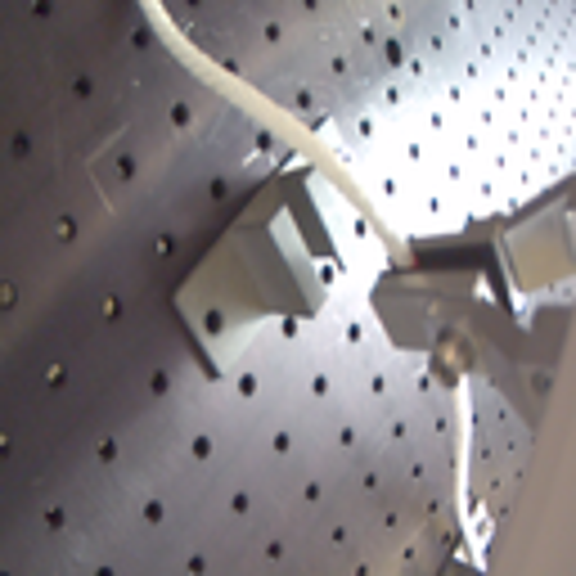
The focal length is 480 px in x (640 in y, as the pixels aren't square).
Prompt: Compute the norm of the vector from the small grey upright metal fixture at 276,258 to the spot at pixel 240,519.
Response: around 79 mm

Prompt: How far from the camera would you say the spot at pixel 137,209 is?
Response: around 149 mm

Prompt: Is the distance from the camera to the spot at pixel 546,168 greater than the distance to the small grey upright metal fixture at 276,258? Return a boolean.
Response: true

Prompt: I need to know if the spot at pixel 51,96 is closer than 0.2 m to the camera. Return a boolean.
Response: true

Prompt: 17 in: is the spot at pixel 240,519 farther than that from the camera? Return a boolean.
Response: false

